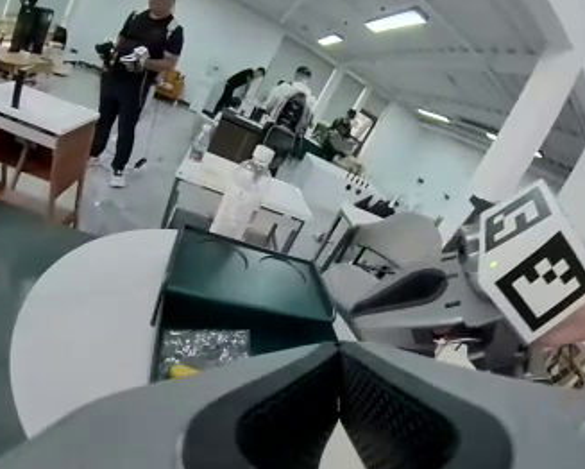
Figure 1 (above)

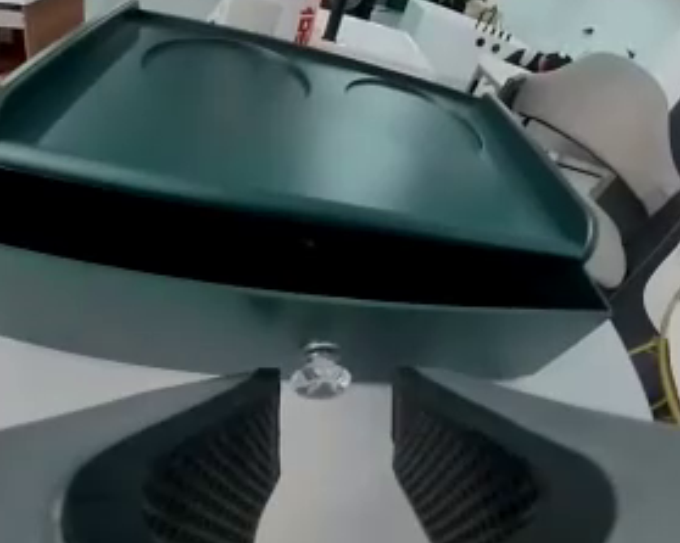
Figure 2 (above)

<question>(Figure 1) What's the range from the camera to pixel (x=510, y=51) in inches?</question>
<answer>72 inches</answer>
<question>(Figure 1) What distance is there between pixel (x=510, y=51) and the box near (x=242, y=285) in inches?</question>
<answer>131 inches</answer>
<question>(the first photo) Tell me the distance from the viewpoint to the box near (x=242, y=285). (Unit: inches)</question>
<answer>15 inches</answer>
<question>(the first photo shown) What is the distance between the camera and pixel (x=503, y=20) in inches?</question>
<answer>59 inches</answer>
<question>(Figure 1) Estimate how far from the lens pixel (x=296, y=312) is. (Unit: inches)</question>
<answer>15 inches</answer>
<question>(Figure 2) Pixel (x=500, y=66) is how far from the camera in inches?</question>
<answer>55 inches</answer>
